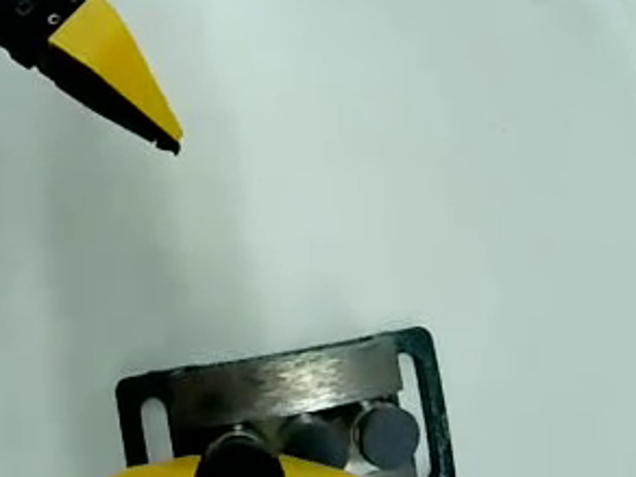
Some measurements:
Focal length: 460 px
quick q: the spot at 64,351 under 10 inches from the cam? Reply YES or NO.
YES
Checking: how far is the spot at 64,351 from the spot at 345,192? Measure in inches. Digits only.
5.9
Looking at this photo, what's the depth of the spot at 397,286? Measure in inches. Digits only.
8.3
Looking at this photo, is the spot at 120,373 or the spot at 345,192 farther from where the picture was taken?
spot at 345,192
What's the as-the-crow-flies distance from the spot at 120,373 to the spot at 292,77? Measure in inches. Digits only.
6.7
